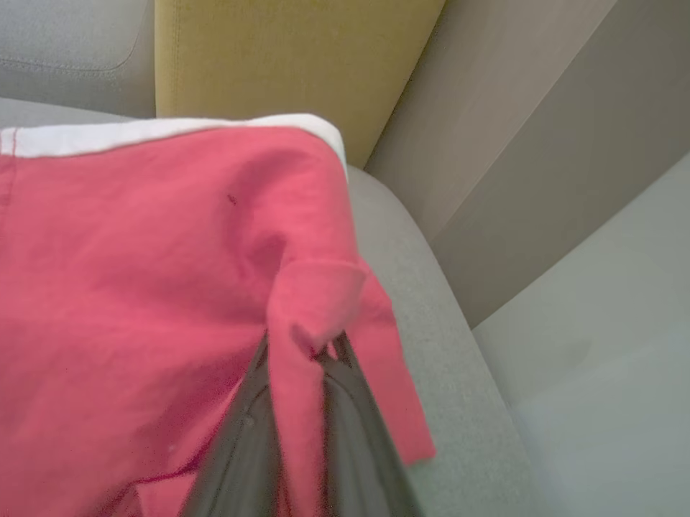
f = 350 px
(1) So how far away from us is pixel <463, 349> in this picture? Use cm.
Solution: Roughly 29.3 cm.
(2) Depth ordering question: the wall @ <558, 143> in front of pixel <608, 408> relative to the camera? Return a boolean.
Solution: True
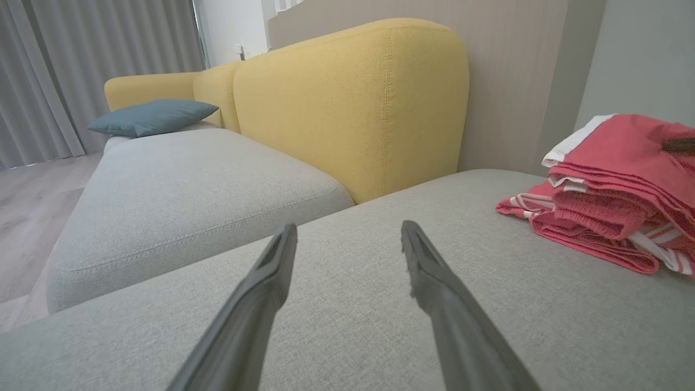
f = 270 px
(3) So how far away from us is the blue pillow @ <152, 117> in this picture? Use cm.
Solution: Roughly 127.9 cm.
(4) Depth ordering question: the garment @ <614, 195> in front of the yellow backrest @ <347, 103> relative to the camera? Return a boolean.
Solution: True
